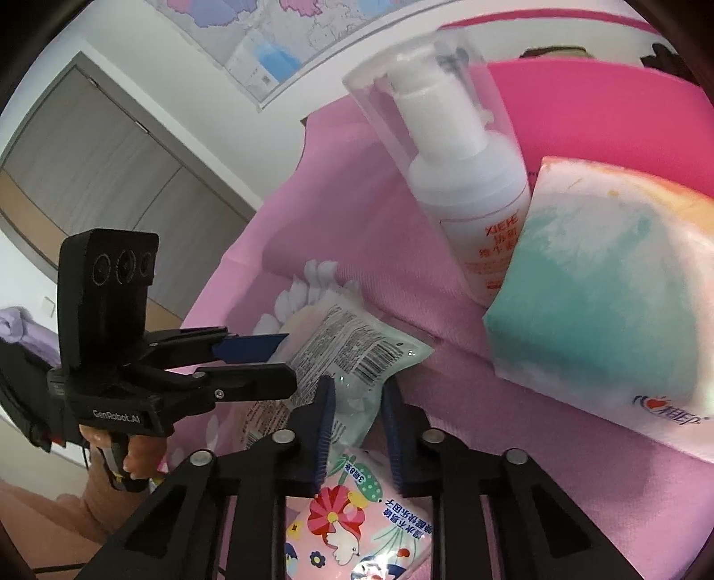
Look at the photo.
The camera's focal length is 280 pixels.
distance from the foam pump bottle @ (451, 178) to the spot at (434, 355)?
0.074 m
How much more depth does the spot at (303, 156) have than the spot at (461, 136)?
0.366 m
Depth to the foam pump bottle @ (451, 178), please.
0.069 m
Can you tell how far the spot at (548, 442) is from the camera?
0.073 m
